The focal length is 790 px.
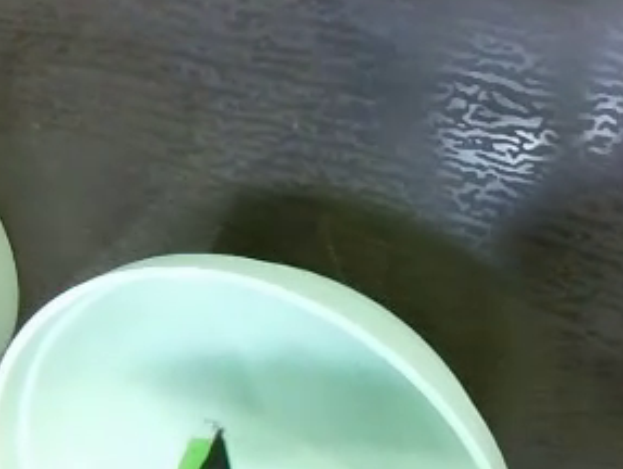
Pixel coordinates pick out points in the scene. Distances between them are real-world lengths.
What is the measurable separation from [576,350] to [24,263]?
0.485 ft

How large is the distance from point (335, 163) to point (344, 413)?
0.055 metres

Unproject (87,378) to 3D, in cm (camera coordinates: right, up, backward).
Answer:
(-5.0, -3.1, -16.7)

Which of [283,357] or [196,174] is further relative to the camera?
[196,174]

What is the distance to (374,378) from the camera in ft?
0.520

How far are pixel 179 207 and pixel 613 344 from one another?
108 millimetres

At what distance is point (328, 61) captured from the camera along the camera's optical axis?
17.1cm

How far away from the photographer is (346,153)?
0.573 feet

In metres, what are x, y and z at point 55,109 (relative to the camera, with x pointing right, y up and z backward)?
(-0.067, 0.032, -0.197)

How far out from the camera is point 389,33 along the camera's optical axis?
0.165 m

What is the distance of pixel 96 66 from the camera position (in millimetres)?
191

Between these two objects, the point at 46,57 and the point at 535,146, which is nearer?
the point at 535,146

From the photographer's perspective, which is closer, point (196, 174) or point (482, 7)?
point (482, 7)

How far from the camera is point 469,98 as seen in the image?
0.163m

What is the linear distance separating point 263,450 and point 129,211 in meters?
0.069

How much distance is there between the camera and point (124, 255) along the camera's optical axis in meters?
0.200

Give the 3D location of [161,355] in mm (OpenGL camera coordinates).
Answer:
(-33, -26, -167)

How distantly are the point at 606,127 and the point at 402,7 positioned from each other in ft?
0.165

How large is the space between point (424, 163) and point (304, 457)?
6.9cm

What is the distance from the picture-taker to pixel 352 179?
0.176 metres

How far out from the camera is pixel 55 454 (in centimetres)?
16.9
